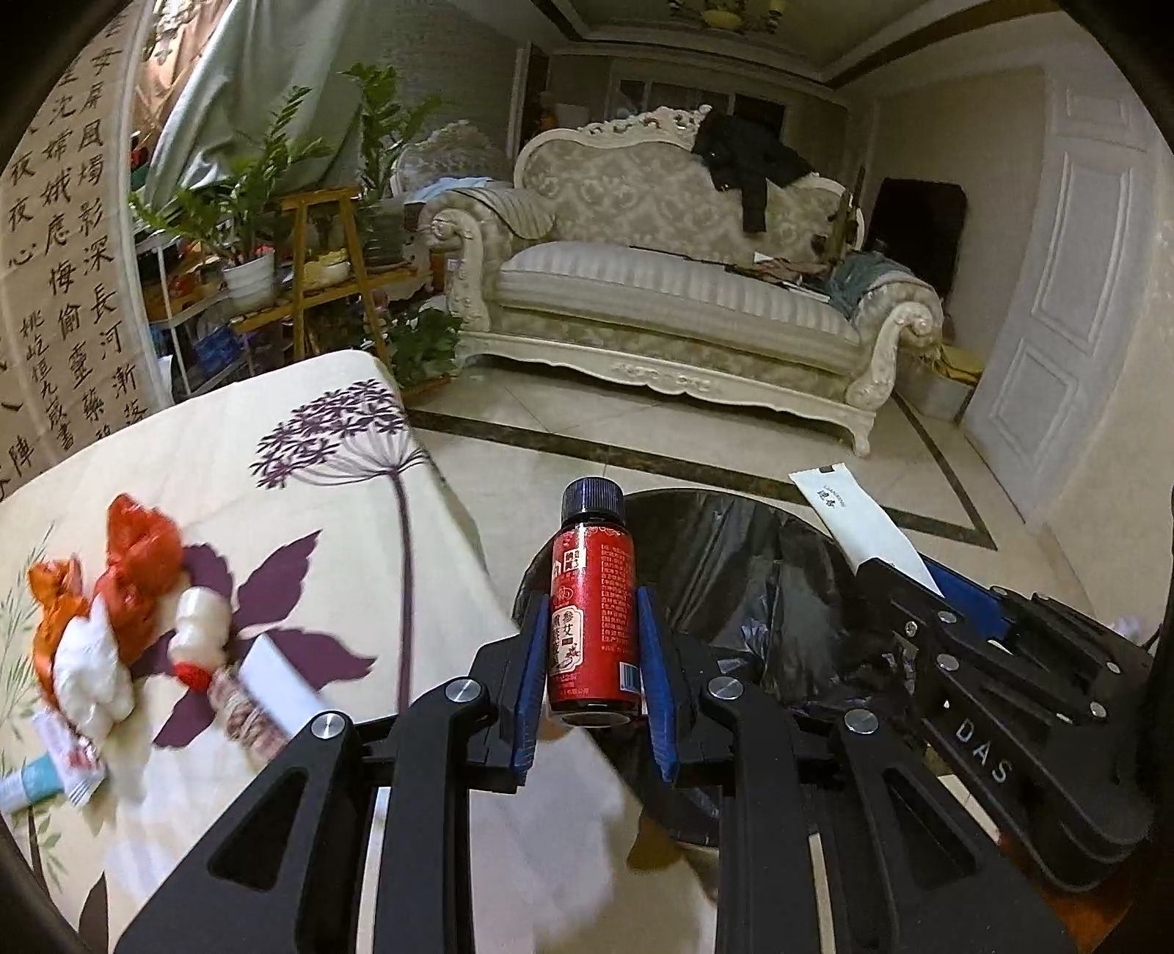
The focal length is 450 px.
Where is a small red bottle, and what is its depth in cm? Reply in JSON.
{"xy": [593, 677], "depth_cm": 9.8}
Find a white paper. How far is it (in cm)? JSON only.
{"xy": [853, 518], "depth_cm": 15.8}
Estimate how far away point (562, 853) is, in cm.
10.4
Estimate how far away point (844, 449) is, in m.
1.526
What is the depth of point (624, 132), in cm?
159.5
